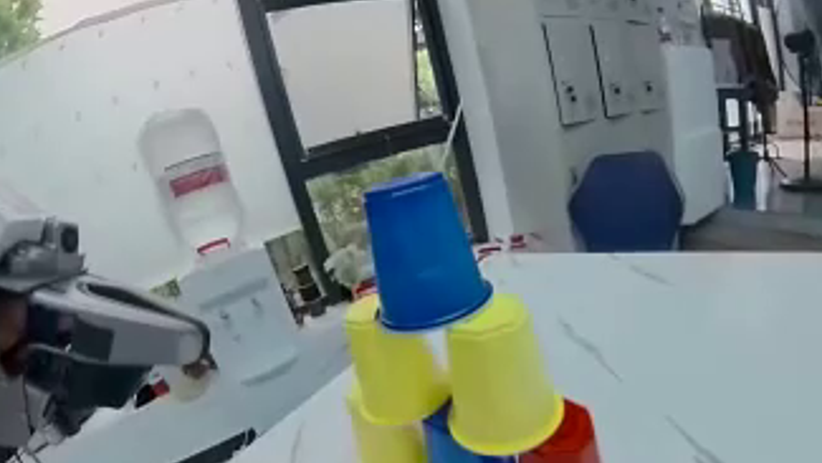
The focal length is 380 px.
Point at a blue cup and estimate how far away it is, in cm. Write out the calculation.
Position in the image: (428, 282)
Edges: (409, 176), (439, 324)
Apparent size = sqrt((439 - 409)^2 + (324 - 176)^2) = 151 px
Real size: about 7.8 cm
Depth = focal length * real size / apparent size = 380 * 7.8 / 151 = 19.6 cm
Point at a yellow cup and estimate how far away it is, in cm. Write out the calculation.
Position in the image: (509, 408)
Edges: (452, 376), (548, 373)
Apparent size = sqrt((548 - 452)^2 + (376 - 373)^2) = 96 px
Real size: about 5.3 cm
Depth = focal length * real size / apparent size = 380 * 5.3 / 96 = 21.0 cm
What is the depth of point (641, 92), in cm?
162.5
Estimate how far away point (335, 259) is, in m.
1.676
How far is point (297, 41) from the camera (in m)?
1.570
